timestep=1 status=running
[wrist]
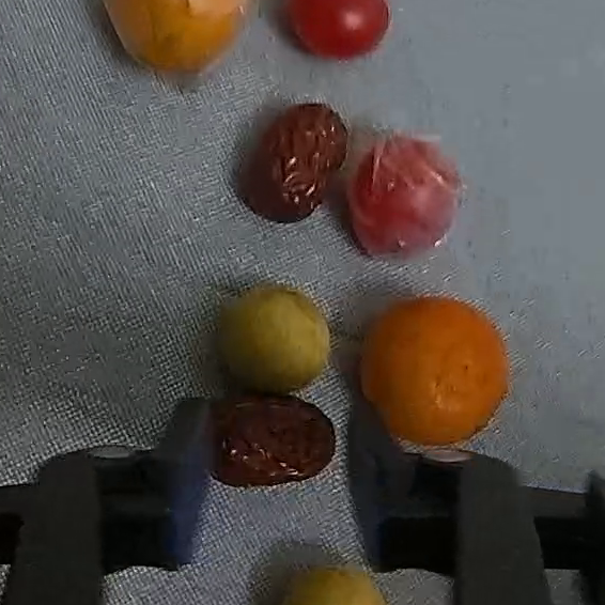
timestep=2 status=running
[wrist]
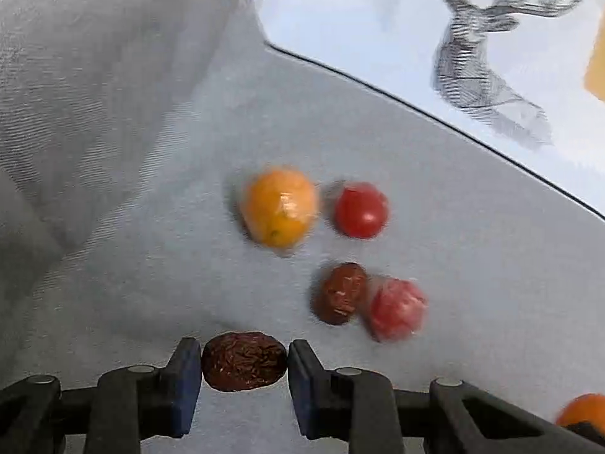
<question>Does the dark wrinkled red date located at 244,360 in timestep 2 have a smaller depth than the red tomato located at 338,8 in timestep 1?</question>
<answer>Yes</answer>
